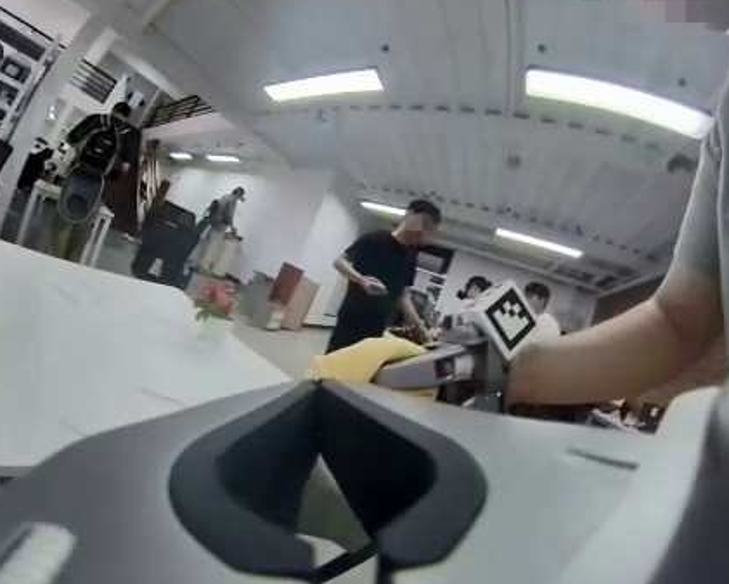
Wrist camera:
Measured in 3D, the distance from the spot at (423, 21) to the cloth near (366, 359) is 214 cm.
The camera is separated from the cloth near (366, 359) by 28 cm.
The Euclidean distance from the spot at (208, 319) to the spot at (494, 260) measures 536 cm.
Straight-line distance, the spot at (260, 66) to the spot at (366, 203): 253 cm.
The spot at (541, 186) appears at a camera distance of 266 cm.
